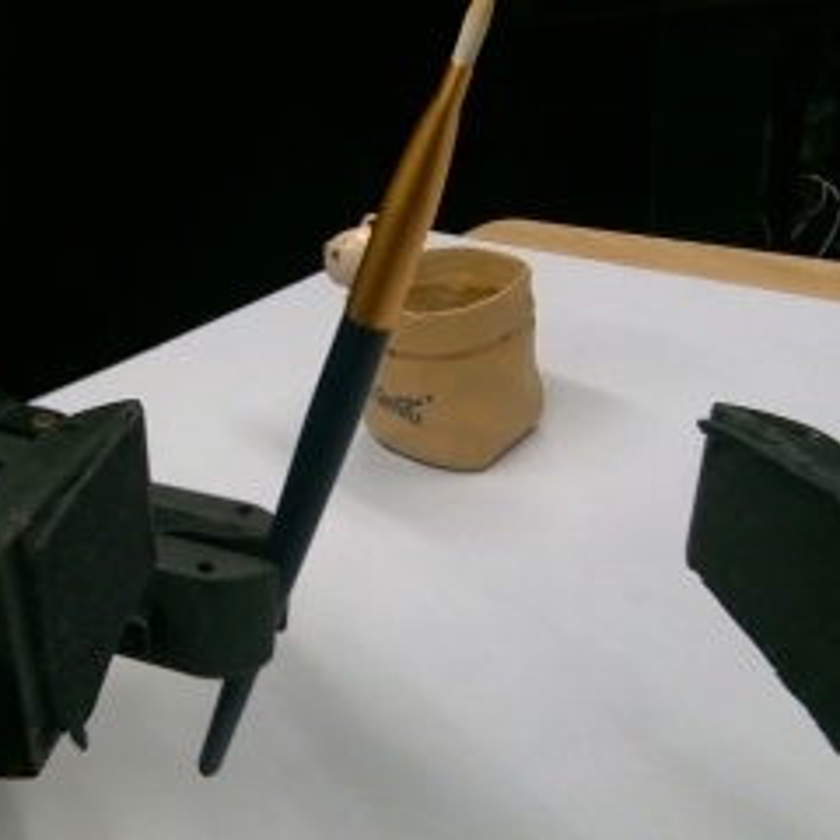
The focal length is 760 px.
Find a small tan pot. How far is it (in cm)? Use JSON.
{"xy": [453, 411], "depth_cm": 31.3}
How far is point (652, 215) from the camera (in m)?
1.343
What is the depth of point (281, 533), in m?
0.127
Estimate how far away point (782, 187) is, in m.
1.648
